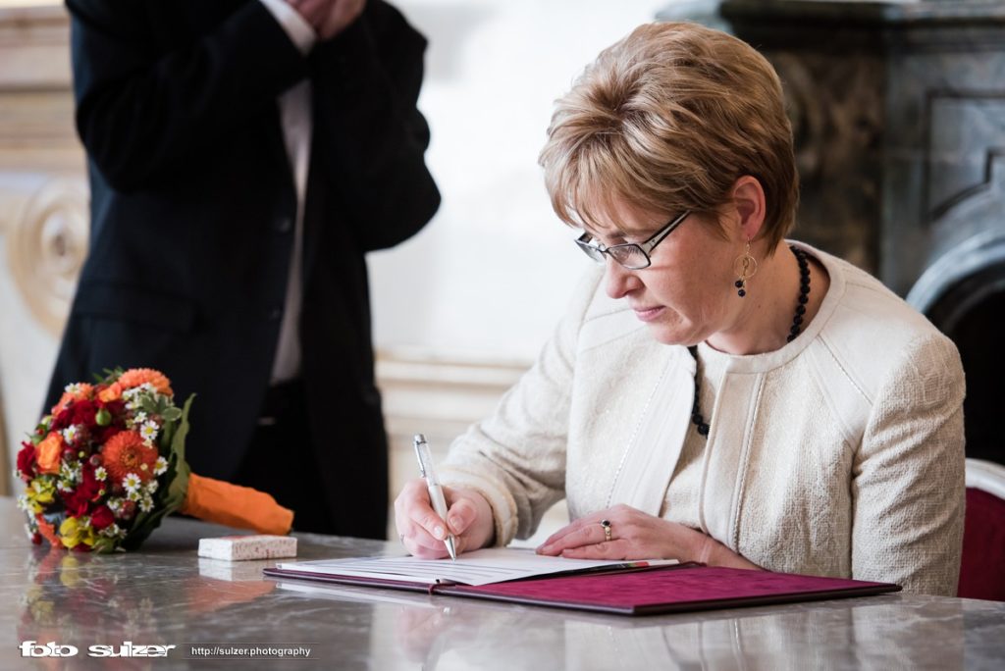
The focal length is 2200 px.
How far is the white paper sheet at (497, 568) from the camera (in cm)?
193.8
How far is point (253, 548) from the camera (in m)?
2.075
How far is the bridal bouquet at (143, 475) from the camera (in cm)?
212.2
